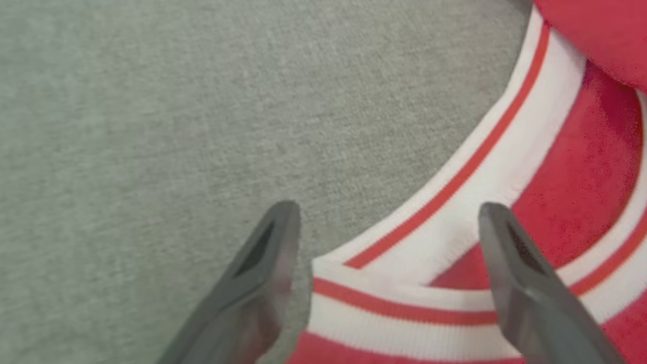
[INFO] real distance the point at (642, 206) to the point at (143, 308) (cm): 13.1
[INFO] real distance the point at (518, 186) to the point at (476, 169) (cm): 1.3
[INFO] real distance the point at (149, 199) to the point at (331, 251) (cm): 5.0
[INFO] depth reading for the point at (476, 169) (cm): 12.2
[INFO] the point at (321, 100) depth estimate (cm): 13.7
